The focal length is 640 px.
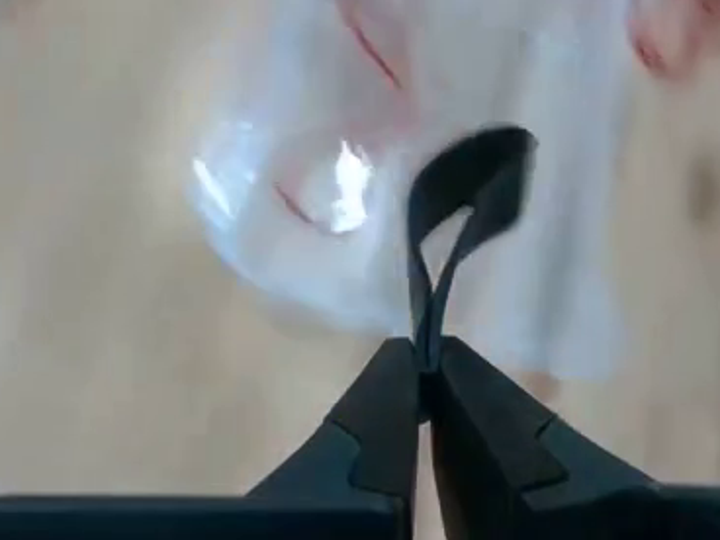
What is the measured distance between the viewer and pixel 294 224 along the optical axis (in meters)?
0.265

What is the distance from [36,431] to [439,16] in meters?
0.247

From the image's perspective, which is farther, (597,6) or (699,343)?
(597,6)

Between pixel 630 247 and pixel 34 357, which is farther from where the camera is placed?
pixel 630 247

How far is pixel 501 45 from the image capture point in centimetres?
30.7

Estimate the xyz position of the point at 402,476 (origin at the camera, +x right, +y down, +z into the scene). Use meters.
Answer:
(0.004, 0.020, 0.062)

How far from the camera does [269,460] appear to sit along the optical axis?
0.806 feet

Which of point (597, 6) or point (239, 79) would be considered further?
point (597, 6)

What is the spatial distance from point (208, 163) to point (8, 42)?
0.091m

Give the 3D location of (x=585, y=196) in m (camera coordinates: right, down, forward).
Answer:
(0.109, -0.035, 0.303)

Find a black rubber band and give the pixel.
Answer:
(464, 212)

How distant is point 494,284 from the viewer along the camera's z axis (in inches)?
11.10

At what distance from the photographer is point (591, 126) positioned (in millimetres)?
311

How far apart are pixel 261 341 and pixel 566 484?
202 mm

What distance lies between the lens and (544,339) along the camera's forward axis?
28.4 cm

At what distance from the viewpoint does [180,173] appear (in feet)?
0.846

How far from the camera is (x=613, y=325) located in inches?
11.55

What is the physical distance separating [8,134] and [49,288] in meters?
0.063
